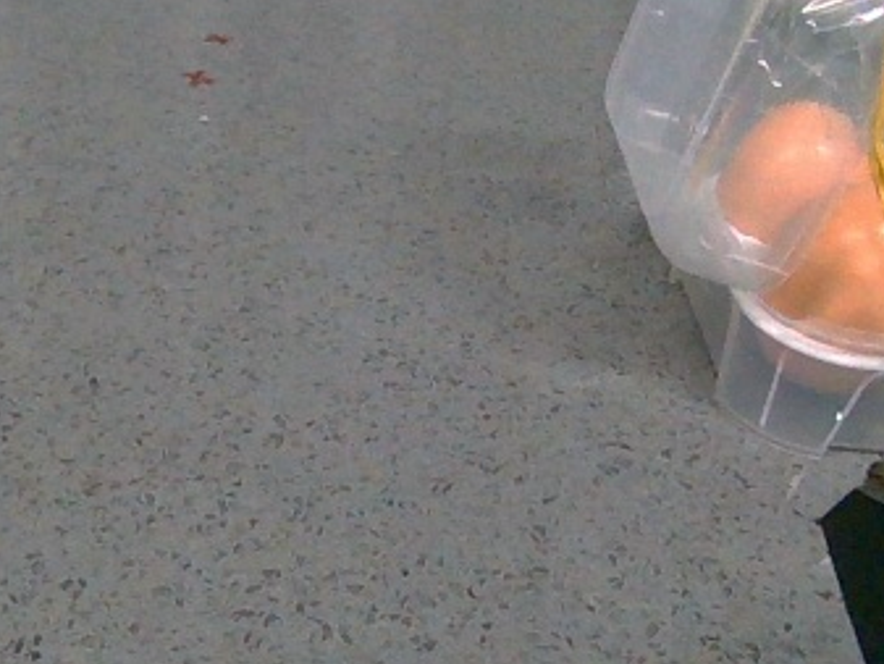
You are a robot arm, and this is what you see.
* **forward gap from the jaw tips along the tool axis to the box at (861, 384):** 4.7 inches
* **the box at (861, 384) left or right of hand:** Right
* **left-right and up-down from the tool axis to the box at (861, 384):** Right: 4.7 inches and down: 2.8 inches
